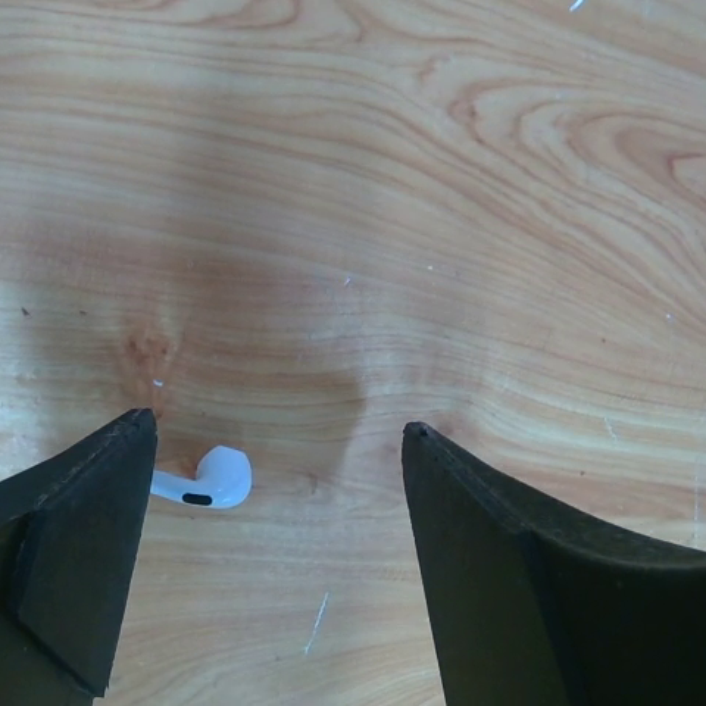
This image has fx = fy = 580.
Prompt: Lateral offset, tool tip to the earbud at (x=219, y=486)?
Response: 1.4 cm to the left

